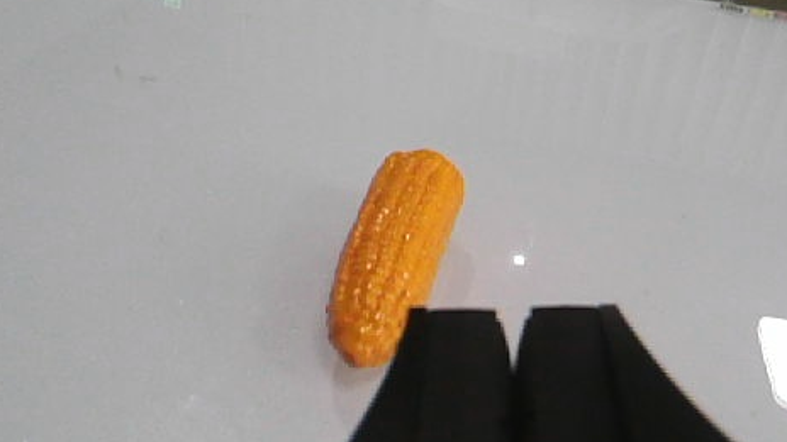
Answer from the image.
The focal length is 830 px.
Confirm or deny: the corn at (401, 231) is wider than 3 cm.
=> yes
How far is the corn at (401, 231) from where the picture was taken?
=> about 370 mm
